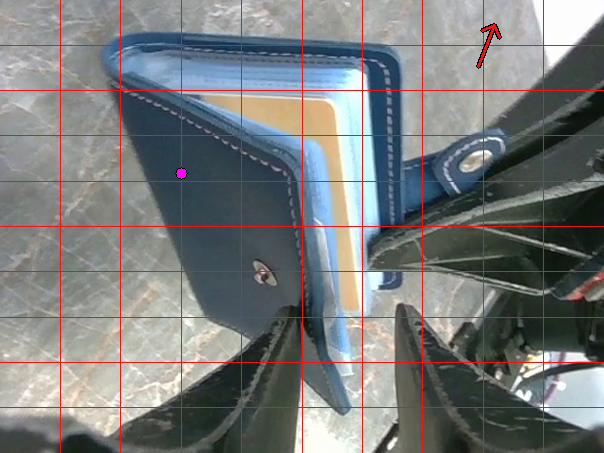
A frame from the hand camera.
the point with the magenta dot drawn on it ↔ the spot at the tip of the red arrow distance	0.48m
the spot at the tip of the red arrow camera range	0.53m
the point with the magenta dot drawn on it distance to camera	0.14m
